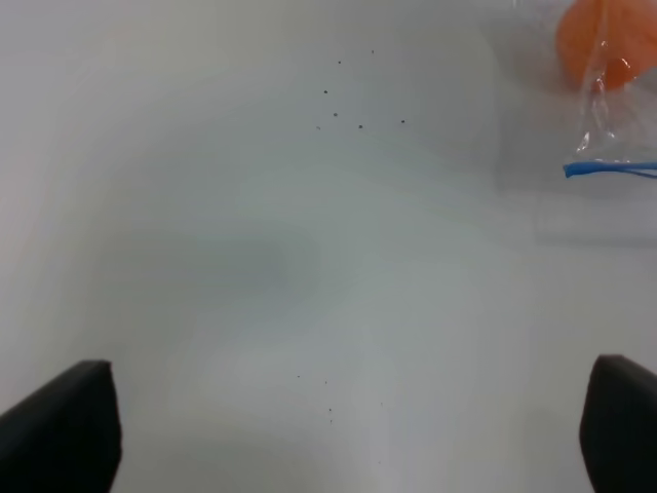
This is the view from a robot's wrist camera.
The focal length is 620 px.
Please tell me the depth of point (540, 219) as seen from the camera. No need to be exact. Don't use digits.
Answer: Forty-three centimetres
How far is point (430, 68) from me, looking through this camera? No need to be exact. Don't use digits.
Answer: Fifty-one centimetres
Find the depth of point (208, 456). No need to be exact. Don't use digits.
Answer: Thirty-three centimetres
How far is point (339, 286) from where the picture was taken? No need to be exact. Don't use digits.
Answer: Forty centimetres
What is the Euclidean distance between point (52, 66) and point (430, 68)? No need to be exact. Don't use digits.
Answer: Thirty-one centimetres
